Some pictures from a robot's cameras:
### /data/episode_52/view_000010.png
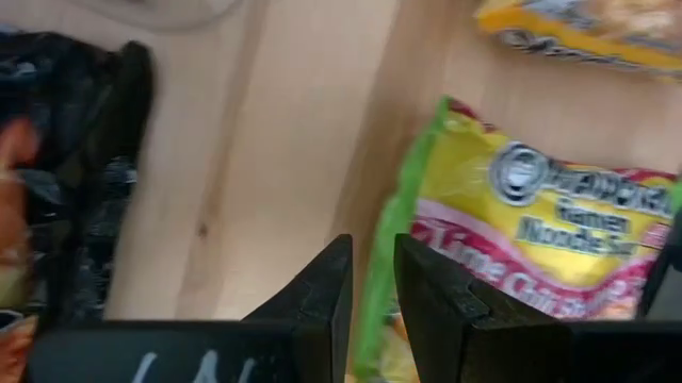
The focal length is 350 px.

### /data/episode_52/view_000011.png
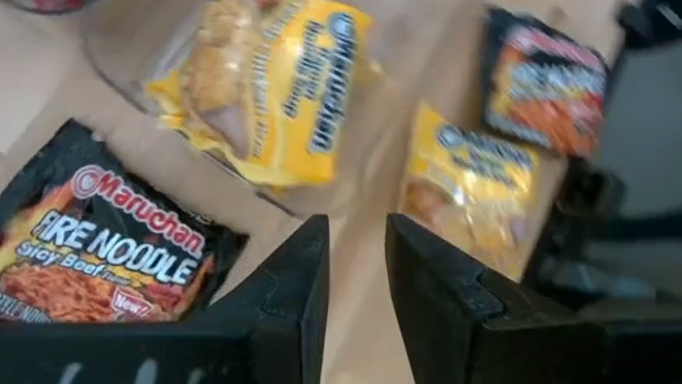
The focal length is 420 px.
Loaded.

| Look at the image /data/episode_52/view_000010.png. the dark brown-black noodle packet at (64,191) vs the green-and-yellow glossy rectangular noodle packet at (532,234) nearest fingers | the green-and-yellow glossy rectangular noodle packet |
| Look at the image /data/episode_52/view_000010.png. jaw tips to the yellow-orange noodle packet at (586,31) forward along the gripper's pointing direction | 3 cm |
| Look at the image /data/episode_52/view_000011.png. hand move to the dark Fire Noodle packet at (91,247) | left by 16 cm / down by 9 cm / forward by 13 cm |
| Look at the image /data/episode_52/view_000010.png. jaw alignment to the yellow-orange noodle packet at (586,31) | right by 7 cm / up by 7 cm |
